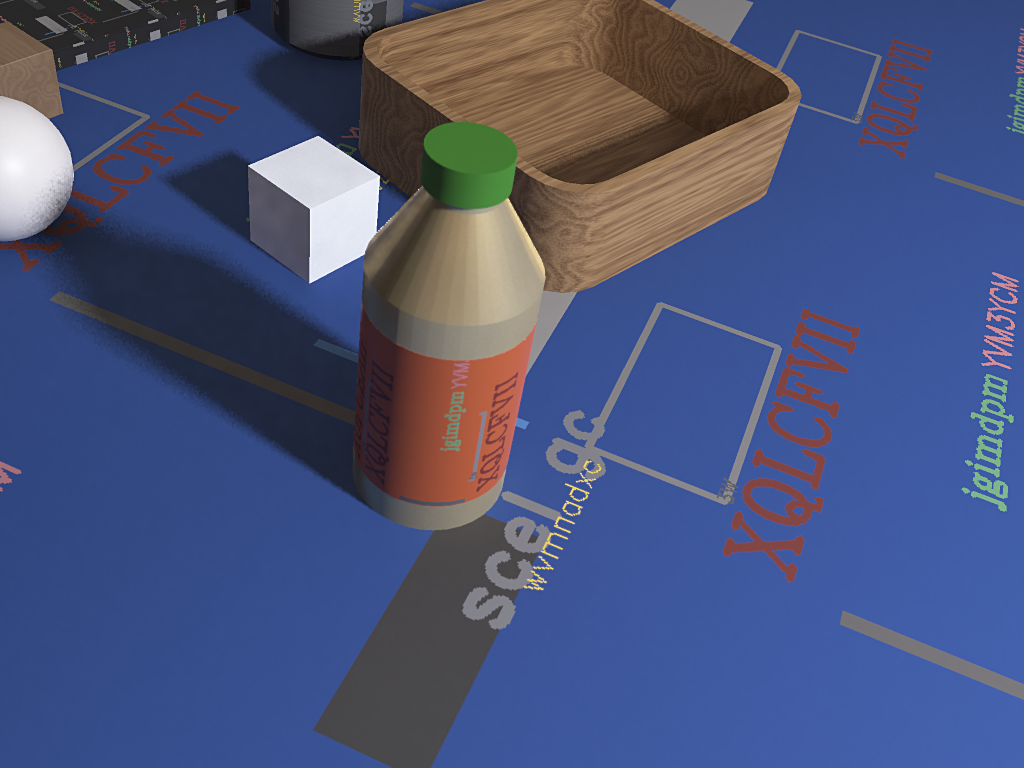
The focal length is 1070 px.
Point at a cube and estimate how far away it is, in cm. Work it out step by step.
Pixel: (312, 207)
Edge pixels: (274, 257), (343, 153)
Size in the image = sqrt((343 - 274)**2 + (257 - 153)**2) = 125 px
Actual size ~ 6.1 cm
Depth = focal length * actual size / size in the image = 1070 * 6.1 / 125 = 52.2 cm
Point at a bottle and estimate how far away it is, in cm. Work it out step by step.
Pixel: (445, 336)
Edge pixels: (360, 320), (534, 331)
Size in the image = sqrt((534 - 360)**2 + (331 - 320)**2) = 174 px
Actual size ~ 6.1 cm
Depth = focal length * actual size / size in the image = 1070 * 6.1 / 174 = 37.5 cm
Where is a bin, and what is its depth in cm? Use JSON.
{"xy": [585, 120], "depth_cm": 66.2}
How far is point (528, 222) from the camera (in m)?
0.520
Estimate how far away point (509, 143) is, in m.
0.343
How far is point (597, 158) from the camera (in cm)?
63.3
